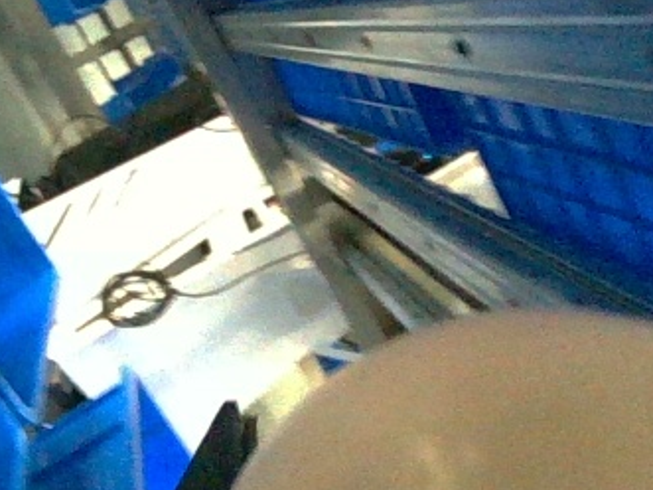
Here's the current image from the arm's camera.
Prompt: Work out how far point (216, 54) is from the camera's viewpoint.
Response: 94.1 cm

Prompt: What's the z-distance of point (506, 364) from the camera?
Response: 7.7 cm

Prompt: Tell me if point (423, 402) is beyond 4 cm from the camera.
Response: Yes

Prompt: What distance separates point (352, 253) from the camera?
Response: 101.9 cm

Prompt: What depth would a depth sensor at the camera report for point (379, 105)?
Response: 63.5 cm

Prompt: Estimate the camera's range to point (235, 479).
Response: 9.1 cm

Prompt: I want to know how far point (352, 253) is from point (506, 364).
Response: 94.2 cm

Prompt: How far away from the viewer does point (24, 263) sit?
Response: 100.9 cm

